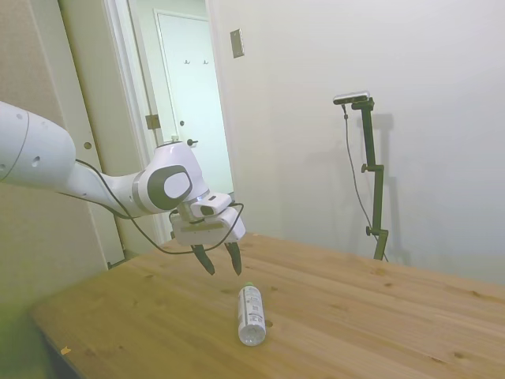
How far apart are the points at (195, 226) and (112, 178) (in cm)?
21.5
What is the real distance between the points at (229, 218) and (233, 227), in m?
0.024
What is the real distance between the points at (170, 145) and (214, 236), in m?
0.232
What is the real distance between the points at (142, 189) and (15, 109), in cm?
23.8
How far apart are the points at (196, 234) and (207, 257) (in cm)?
8.1
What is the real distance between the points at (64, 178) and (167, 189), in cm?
18.2
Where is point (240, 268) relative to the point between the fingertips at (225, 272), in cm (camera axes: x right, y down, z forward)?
3.9, -1.5, -2.6
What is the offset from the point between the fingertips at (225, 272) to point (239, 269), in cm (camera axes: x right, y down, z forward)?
3.8, -1.4, -2.9
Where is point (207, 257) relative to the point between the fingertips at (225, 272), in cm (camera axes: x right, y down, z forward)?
-4.8, -3.4, 1.0
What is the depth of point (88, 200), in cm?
62.0
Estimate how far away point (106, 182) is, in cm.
64.6
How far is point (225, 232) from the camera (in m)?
0.712
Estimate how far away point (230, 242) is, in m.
0.728
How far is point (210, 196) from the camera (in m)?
0.723
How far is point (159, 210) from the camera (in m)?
0.623
